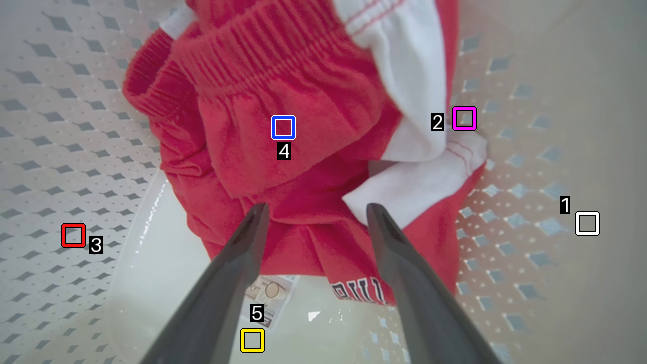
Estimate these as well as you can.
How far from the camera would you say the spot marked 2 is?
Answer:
Its depth is about 11.6 cm.
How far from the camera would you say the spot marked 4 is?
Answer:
Approximately 8.1 cm.
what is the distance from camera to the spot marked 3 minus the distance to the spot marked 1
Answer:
About 6.3 cm.
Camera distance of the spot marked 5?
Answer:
18.7 cm from the camera.
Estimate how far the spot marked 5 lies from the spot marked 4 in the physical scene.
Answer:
Somewhere around 17.9 cm.
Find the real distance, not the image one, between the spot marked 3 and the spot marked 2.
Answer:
22.8 cm or so.
